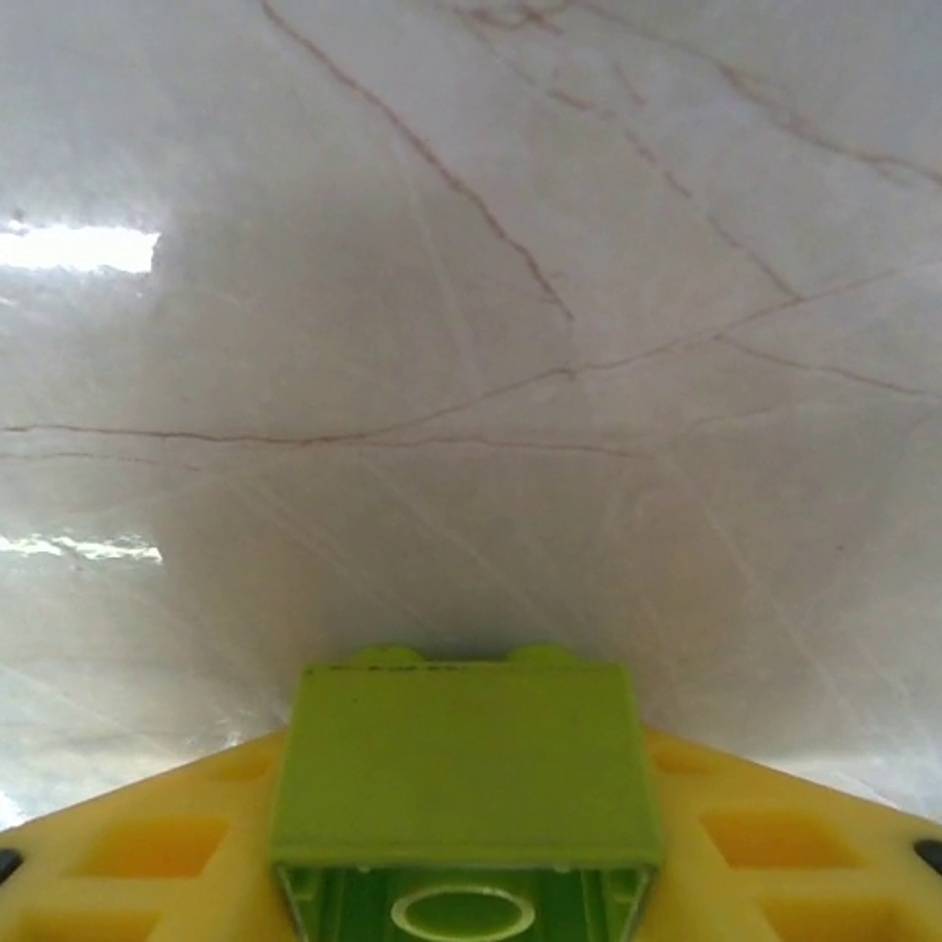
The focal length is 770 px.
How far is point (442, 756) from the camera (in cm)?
6.8
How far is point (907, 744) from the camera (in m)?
0.091
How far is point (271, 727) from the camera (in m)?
0.092
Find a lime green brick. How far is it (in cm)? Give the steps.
Location: (462, 766)
Edges: (277, 794), (656, 794)
Size in pixels = 656 - 277 = 379 px
Actual size ~ 3.2 cm
Depth = focal length * actual size / size in pixels = 770 * 3.2 / 379 = 6.5 cm
